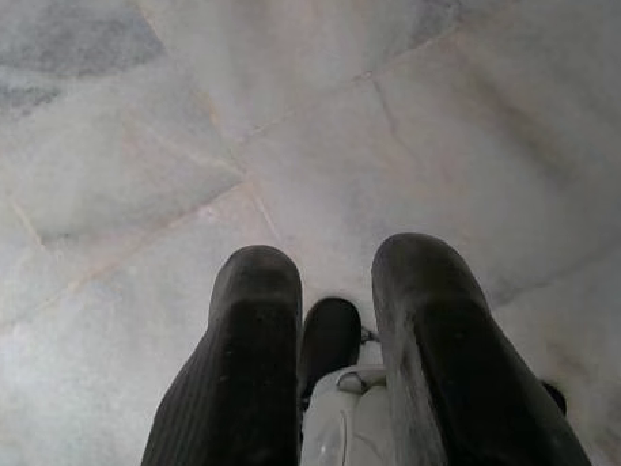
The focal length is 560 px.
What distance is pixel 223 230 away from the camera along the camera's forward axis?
2.178ft

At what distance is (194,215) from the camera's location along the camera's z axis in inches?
26.11

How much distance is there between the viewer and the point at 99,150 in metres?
0.662

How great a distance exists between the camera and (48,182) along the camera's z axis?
0.659m

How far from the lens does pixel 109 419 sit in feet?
2.130

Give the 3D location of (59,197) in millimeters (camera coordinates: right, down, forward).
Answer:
(-302, -42, 659)

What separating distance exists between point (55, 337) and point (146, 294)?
12.0cm

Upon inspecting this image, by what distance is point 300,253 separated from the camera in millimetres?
668

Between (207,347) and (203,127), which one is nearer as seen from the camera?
(207,347)

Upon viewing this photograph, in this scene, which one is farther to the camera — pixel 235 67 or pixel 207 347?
pixel 235 67

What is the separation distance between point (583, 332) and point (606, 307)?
41 mm

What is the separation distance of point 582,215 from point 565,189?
3.7 cm

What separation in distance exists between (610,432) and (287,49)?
1.998ft

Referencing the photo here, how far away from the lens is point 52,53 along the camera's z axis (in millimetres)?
666

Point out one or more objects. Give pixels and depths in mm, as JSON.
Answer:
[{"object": "pale tiled floor", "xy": [135, 122], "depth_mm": 665}]

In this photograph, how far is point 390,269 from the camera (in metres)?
0.099

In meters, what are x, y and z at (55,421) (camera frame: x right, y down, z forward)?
(-0.304, 0.225, 0.647)
